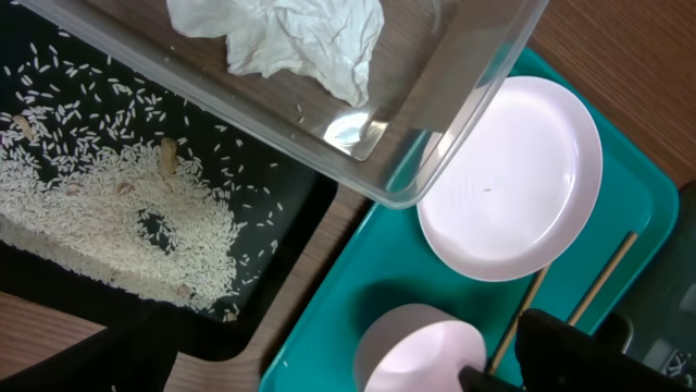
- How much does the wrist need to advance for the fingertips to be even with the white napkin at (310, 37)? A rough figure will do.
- ~22 centimeters
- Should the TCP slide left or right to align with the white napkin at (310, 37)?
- left
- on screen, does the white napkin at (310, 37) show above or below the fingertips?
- above
